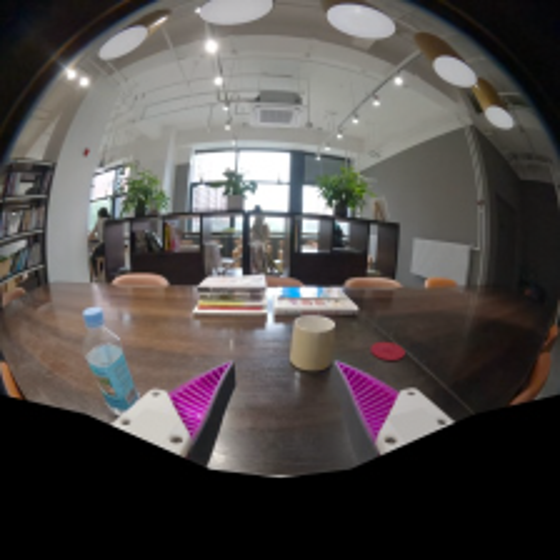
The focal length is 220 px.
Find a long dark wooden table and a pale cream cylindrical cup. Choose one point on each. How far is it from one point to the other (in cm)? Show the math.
Long dark wooden table: at (251, 351), depth ≈ 47.0 cm
Pale cream cylindrical cup: at (313, 343), depth ≈ 38.7 cm
Gap across the image ≈ 13.4 cm
Depth gap = 47.0 - 38.7 = 8.3 cm
Distance = √(gap across the image² + depth gap²) = √(13.4² + 8.3²) = 15.8 cm
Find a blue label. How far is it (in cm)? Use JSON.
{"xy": [108, 366], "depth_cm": 19.6}
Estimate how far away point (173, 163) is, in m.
5.21
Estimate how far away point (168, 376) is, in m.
0.35
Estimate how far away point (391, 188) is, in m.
4.37
